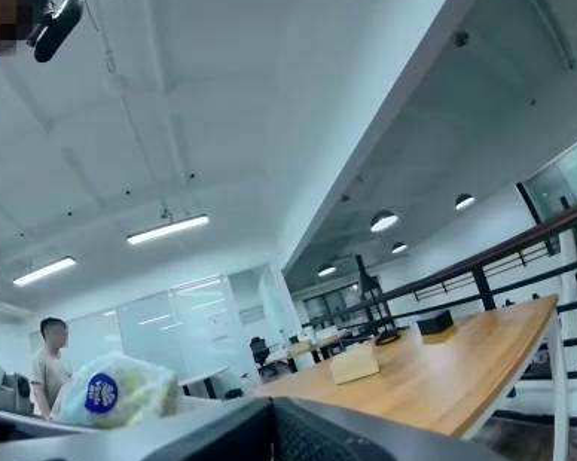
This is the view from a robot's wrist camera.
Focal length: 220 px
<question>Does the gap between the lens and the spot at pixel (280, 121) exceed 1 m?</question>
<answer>Yes.</answer>
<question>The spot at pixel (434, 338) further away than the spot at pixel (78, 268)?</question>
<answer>No.</answer>
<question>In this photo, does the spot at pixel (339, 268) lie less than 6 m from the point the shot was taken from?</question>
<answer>No.</answer>
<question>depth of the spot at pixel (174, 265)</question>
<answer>Approx. 4.02 m.</answer>
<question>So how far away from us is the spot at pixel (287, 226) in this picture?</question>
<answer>Approx. 3.77 m.</answer>
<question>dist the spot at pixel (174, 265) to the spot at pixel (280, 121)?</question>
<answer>Approx. 3.15 m.</answer>
